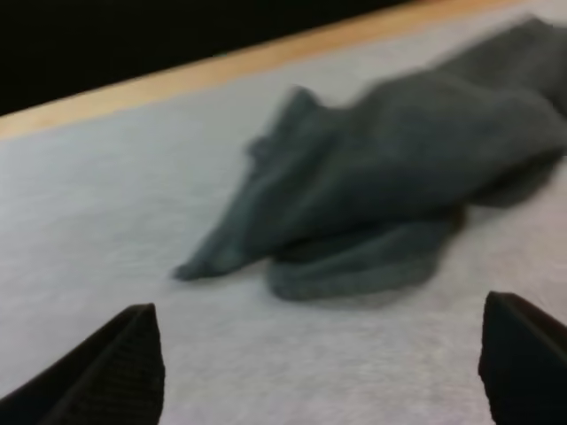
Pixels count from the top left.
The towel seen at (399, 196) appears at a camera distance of 354mm.
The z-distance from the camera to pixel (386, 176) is 352mm.
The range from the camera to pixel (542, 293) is 333mm.
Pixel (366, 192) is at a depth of 360mm.
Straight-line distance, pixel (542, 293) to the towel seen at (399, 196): 105mm.
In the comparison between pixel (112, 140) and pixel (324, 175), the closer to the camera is pixel (324, 175).
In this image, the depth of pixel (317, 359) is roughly 375mm.
